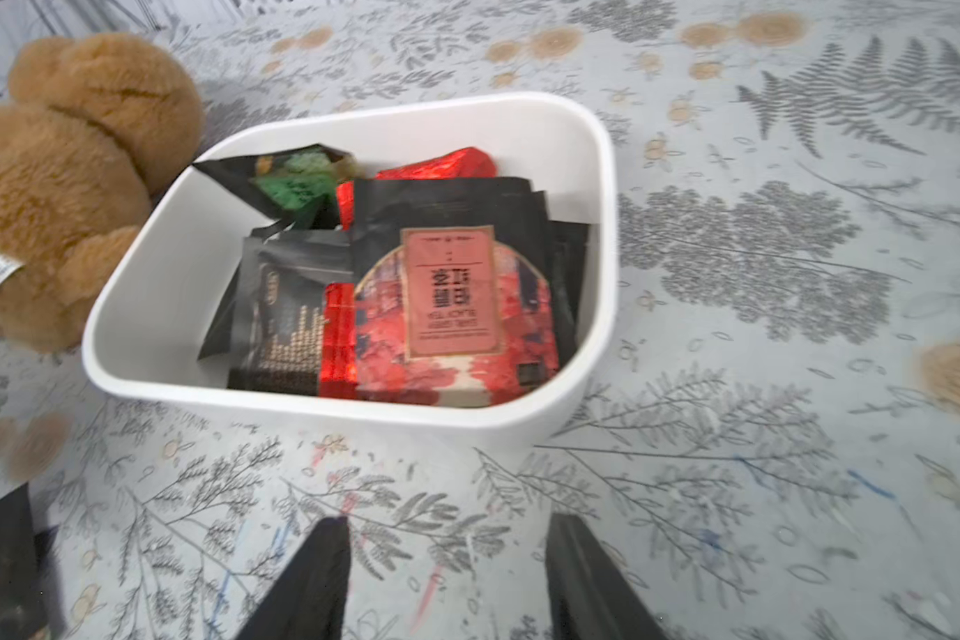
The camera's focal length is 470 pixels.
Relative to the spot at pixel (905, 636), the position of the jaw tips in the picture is higher.
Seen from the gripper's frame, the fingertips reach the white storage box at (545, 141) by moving 48 mm to the right, 37 mm up and 184 mm forward.
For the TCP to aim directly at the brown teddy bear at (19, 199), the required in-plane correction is 230 mm to the left and 10 mm up.
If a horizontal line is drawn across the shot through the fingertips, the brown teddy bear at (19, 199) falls above it.
